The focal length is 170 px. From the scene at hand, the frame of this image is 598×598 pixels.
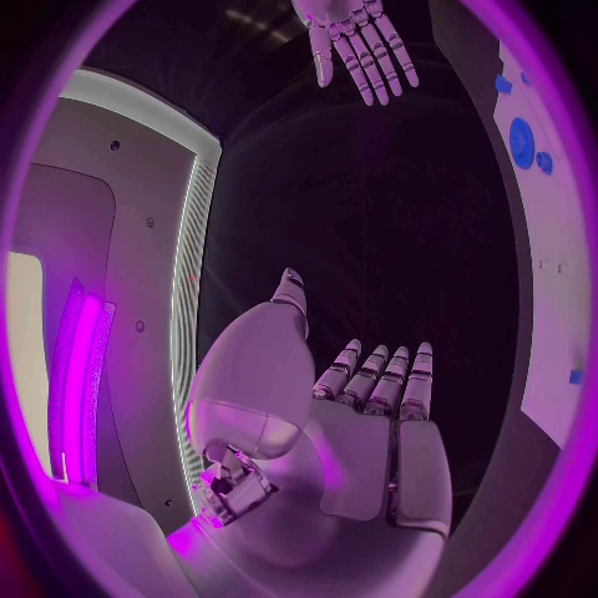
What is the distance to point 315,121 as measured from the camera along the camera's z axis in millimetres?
609

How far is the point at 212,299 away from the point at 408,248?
108.5cm

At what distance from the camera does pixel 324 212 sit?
57.1 cm

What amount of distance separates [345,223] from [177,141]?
132.3 centimetres

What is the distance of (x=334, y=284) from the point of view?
21.31 inches

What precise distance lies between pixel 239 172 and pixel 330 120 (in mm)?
630

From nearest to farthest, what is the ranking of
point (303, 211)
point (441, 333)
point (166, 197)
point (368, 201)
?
point (441, 333) → point (368, 201) → point (303, 211) → point (166, 197)

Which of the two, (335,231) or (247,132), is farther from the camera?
(247,132)

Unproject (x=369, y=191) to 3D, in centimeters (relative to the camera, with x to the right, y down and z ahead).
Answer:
(21.7, -28.4, 47.8)

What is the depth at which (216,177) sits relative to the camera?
3.740 feet

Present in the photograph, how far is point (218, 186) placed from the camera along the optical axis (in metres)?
1.086

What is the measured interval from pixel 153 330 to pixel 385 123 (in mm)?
1571

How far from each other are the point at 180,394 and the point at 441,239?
5.422 feet

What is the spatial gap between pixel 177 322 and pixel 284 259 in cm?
97.2

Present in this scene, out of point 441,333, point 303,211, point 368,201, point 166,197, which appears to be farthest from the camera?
point 166,197

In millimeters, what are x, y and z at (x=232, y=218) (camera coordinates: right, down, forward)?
(-421, -402, 933)

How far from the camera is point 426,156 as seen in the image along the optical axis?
369 mm

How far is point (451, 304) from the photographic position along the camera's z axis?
0.354 m

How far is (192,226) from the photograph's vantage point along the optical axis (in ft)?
3.525

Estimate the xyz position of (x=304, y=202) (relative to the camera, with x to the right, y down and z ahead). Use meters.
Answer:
(0.010, -0.311, 0.625)

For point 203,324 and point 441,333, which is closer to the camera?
point 441,333

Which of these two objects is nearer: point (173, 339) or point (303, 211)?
point (303, 211)

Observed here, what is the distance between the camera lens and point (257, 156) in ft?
2.721
